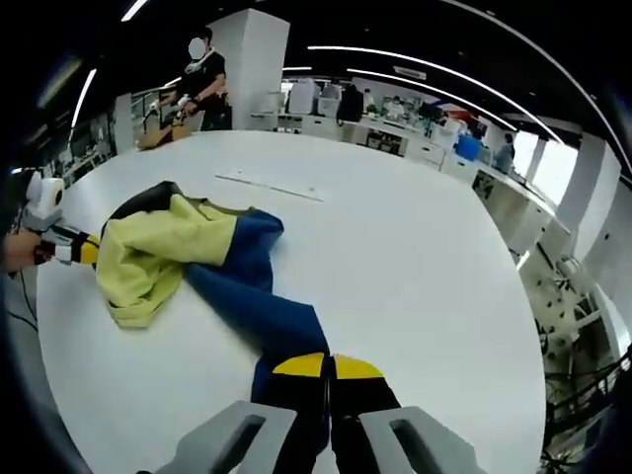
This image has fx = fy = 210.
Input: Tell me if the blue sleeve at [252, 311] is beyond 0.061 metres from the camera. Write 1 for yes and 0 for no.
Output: 1
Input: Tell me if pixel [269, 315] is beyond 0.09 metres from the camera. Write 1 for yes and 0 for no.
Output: 1
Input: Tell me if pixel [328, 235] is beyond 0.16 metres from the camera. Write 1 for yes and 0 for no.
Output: 1
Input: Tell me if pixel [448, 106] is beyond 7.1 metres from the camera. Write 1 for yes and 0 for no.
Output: 0
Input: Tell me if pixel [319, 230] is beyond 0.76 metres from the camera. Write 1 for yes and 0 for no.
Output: 0
